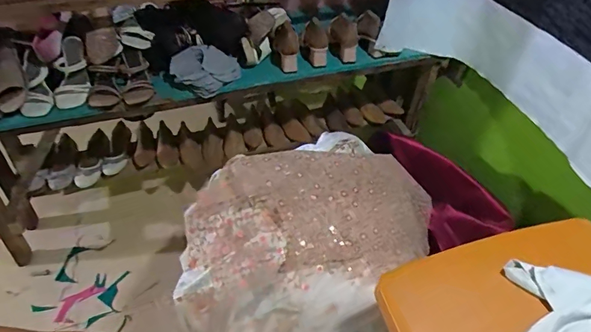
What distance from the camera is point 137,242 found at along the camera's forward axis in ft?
5.285

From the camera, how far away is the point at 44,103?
3.858ft

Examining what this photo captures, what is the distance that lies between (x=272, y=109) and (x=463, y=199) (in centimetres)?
102.5

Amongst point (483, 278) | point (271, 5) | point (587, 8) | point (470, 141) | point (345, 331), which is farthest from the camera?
point (470, 141)

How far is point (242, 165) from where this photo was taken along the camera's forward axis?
0.909 m

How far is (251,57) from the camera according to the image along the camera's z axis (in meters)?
1.361

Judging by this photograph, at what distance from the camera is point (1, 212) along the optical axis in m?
1.378

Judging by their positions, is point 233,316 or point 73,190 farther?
point 73,190

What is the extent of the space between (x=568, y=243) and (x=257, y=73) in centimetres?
93.9

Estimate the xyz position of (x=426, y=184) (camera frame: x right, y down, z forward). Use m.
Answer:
(0.471, 0.068, 1.511)

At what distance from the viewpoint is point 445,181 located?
1.495m

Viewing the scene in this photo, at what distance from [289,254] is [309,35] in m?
0.854

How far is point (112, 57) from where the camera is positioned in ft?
4.285

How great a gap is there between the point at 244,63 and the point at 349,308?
2.854 feet

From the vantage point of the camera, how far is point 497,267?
0.717m

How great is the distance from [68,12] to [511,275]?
1309 millimetres

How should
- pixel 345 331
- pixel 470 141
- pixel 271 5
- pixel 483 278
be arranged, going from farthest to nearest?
1. pixel 470 141
2. pixel 271 5
3. pixel 345 331
4. pixel 483 278

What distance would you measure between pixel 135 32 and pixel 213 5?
0.261 m

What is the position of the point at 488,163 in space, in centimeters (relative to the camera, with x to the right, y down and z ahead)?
(80.1, -0.9, 173.8)

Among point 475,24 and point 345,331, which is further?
point 475,24

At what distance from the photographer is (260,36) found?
4.433 ft

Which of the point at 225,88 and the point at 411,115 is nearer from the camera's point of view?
the point at 225,88

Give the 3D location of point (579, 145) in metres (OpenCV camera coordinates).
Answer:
(0.749, -0.053, 1.106)
